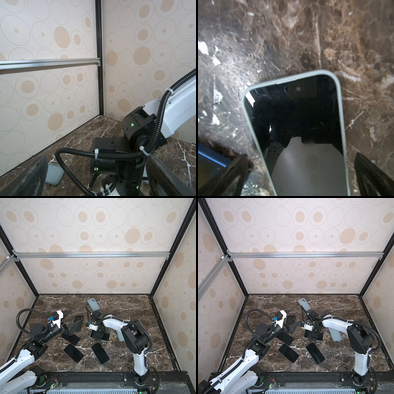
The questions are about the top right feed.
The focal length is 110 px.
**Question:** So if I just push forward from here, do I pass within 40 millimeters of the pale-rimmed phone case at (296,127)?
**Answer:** Yes.

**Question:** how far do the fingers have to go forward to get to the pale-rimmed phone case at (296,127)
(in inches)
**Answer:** Close to 0.6 inches.

